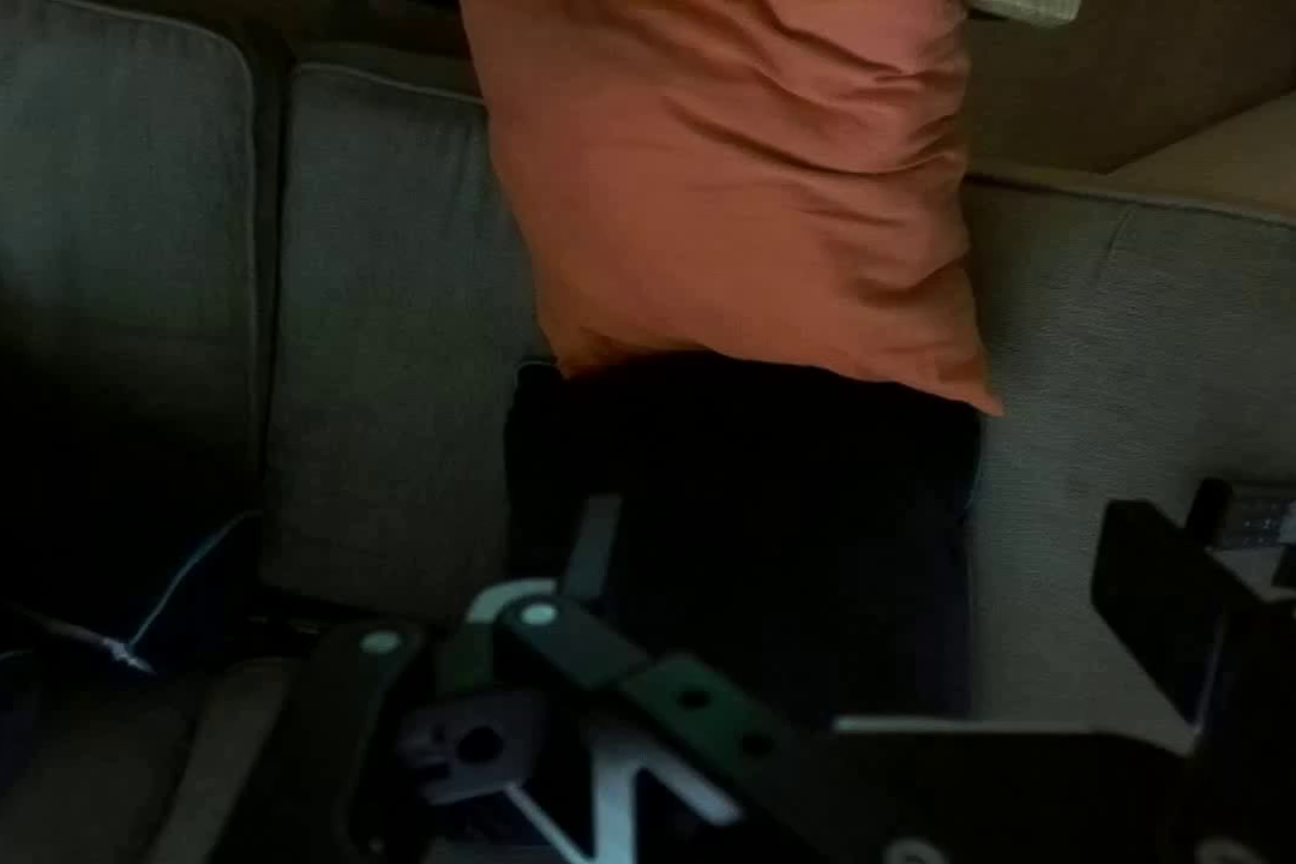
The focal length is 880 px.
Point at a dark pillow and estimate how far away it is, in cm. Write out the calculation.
Location: (757, 541)
Edge pixels: (508, 528), (968, 550)
Span in pixels = sqrt((968 - 508)^2 + (550 - 528)^2) = 461 px
Real span: about 38.8 cm
Depth = focal length * real span / span in pixels = 880 * 38.8 / 461 = 74.1 cm
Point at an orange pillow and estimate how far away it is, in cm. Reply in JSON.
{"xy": [745, 191], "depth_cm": 58.1}
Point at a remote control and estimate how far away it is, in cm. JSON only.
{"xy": [1272, 513], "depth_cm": 60.2}
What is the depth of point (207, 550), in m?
0.773
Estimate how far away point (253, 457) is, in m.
0.872
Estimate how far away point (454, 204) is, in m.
0.817
